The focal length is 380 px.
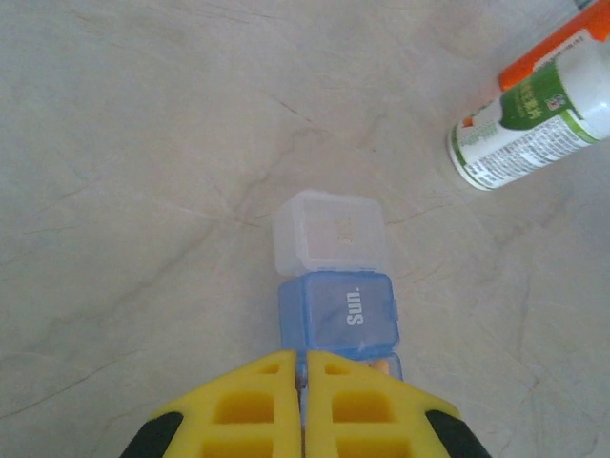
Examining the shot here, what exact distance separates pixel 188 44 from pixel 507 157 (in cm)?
18.4

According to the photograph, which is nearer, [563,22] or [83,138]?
[83,138]

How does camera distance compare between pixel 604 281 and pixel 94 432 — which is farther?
pixel 604 281

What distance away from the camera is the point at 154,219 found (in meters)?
0.132

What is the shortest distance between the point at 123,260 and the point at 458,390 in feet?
0.518

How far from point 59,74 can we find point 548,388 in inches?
11.05

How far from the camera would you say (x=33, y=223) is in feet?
0.371

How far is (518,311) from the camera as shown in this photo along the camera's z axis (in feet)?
0.727

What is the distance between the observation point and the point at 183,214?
13.8cm

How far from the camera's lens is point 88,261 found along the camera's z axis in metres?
0.117

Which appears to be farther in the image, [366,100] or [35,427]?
[366,100]

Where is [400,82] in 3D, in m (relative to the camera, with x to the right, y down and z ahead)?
(0.066, -0.097, 0.244)

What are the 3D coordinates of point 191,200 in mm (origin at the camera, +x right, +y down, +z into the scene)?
(-41, -11, 142)

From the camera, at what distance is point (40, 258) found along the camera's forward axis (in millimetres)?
111

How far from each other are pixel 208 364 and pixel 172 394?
0.014 meters

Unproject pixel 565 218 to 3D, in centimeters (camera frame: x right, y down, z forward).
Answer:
(21.4, -1.0, 29.8)

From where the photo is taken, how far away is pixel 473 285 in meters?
0.208

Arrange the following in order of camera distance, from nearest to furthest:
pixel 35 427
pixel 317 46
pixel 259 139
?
pixel 35 427 < pixel 259 139 < pixel 317 46

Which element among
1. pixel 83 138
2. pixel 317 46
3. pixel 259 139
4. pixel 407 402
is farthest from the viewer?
pixel 317 46

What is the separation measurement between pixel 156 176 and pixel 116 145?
0.018 m

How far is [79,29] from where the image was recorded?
14.3 centimetres

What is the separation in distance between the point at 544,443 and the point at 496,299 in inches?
2.98

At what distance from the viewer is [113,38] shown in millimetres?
149
